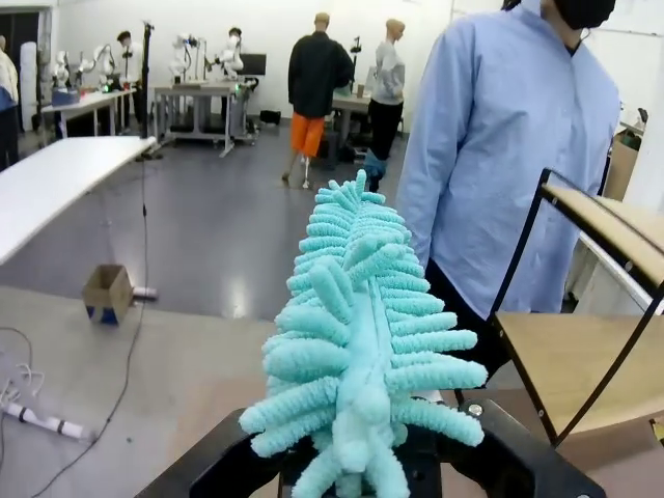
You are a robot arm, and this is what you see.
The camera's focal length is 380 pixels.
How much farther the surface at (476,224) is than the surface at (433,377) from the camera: 0.57 meters.
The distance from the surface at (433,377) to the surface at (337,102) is 3.90 meters.
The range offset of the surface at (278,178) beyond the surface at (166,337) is 1.93 meters.
